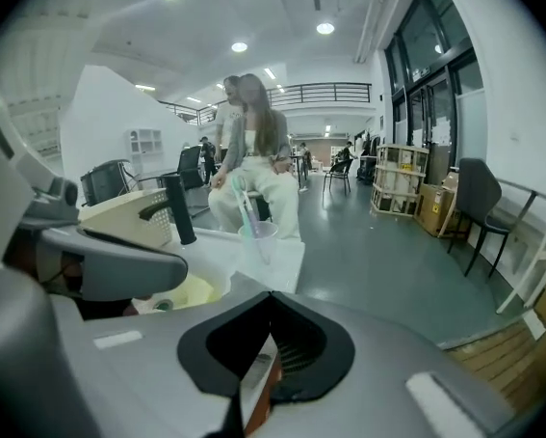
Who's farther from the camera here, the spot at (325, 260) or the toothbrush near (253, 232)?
spot at (325, 260)
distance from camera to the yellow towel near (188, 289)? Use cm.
25.7
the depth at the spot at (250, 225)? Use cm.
25.8
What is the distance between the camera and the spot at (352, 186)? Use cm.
310.6
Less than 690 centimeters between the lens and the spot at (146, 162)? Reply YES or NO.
YES
